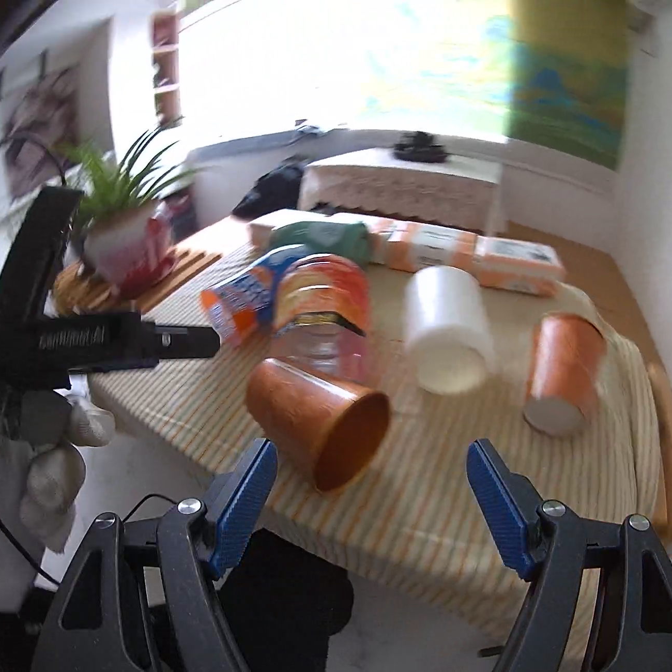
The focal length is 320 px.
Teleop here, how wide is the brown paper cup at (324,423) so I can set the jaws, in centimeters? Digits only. 5.9
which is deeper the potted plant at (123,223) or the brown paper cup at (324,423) potted plant
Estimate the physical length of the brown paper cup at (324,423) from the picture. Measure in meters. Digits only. 0.093
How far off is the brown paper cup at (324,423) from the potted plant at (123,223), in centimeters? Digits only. 46.4
